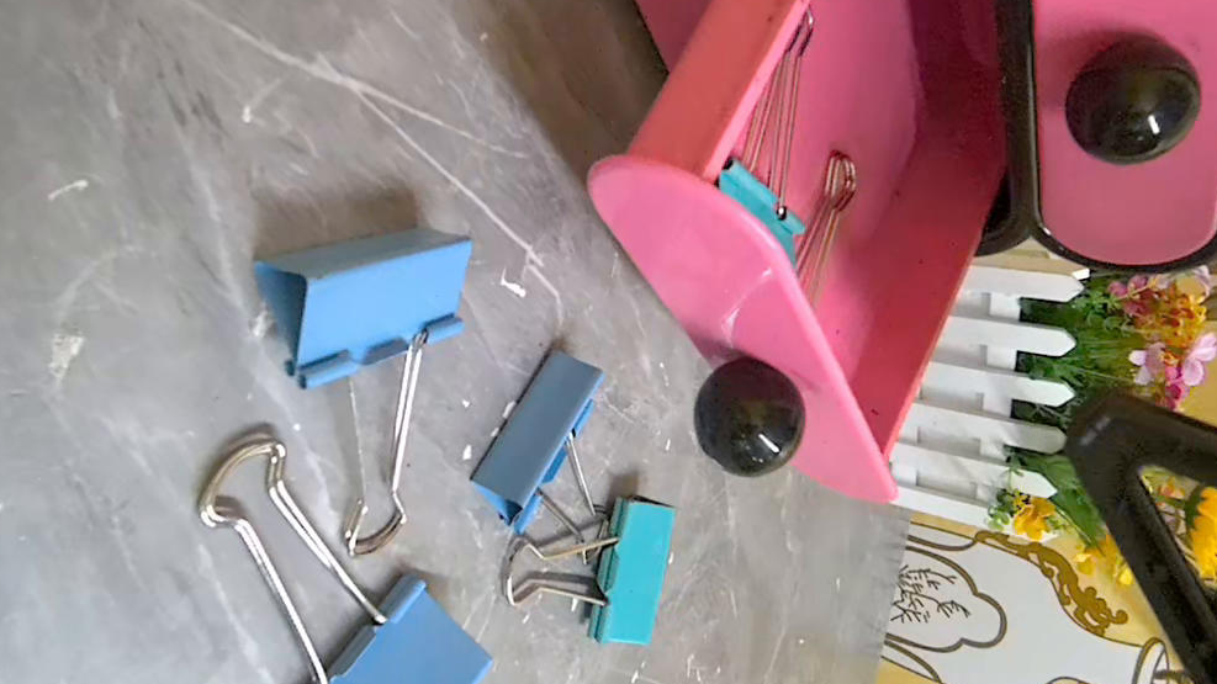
**Would the knob located at (750, 406) make it through a 1.2 cm-wide passage? Yes or no?**
no

**I need the width of the blue clip located at (355, 298). Answer in a sentence.**
In reality, the blue clip located at (355, 298) is 2.9 cm wide.

**Give me the depth of the blue clip located at (355, 298). Answer in a sentence.**
The camera sees the blue clip located at (355, 298) at a depth of 18.7 cm.

